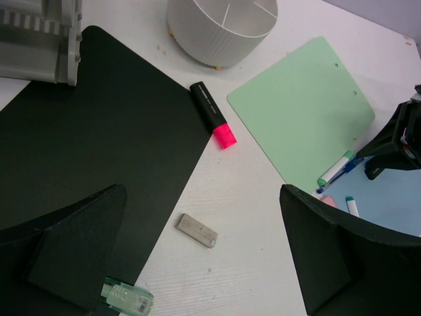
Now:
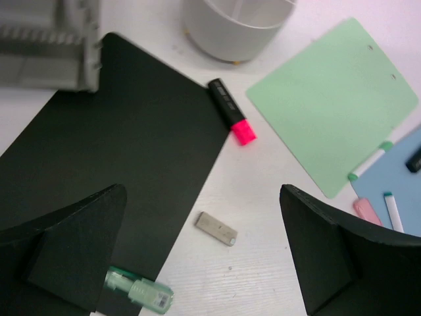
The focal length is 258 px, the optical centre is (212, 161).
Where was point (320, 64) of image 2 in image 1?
[294, 76]
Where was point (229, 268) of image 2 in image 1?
[209, 270]
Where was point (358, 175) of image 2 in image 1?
[327, 180]
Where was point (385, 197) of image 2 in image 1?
[347, 201]
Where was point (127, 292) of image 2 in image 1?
[105, 298]
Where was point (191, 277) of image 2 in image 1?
[171, 280]
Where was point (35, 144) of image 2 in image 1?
[4, 137]
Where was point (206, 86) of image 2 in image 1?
[188, 89]
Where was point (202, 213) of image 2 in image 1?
[183, 215]
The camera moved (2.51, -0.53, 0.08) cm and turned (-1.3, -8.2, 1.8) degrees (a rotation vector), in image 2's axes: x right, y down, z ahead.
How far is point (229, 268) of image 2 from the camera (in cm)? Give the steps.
Match in image 1: (209, 270)
Lens distortion: small
Corrected for the turn = (209, 270) rotated by (1.3, 8.2, -1.8) degrees = (249, 264)
Disparity in x = 249 - 229 = 20 px
Pixels from centre = 249 - 212 = 37 px
Depth = (focal length * move right - pixels from centre * move ahead) / disparity = (258 * 2.51 - 37 * 0.08) / 20 = (647.58 - 2.96) / 20 = 644.62 / 20 = 32.2 cm
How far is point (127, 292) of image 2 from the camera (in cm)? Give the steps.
Match in image 1: (105, 298)
Lens distortion: small
Corrected for the turn = (105, 298) rotated by (1.3, 8.2, -1.8) degrees = (151, 287)
Disparity in x = 151 - 127 = 24 px
Pixels from centre = 151 - 212 = -61 px
Depth = (focal length * move right - pixels from centre * move ahead) / disparity = (258 * 2.51 - (-61) * 0.08) / 24 = (647.58 - (-4.88)) / 24 = 652.46 / 24 = 27.2 cm
